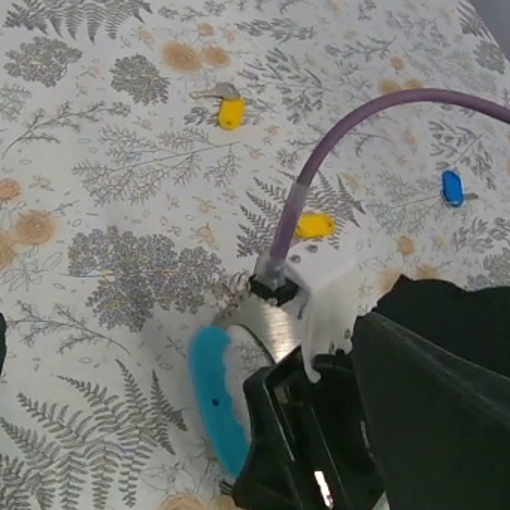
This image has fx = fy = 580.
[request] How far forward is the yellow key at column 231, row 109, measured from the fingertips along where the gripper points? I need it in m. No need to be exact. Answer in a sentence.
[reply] The yellow key at column 231, row 109 lies ahead of the gripper tips, along the gripper axis, by 0.39 meters.
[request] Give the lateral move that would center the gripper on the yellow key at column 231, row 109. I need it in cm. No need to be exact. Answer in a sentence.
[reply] Compared with the fingertips, the yellow key at column 231, row 109 sits off to the side by 5 centimeters right.
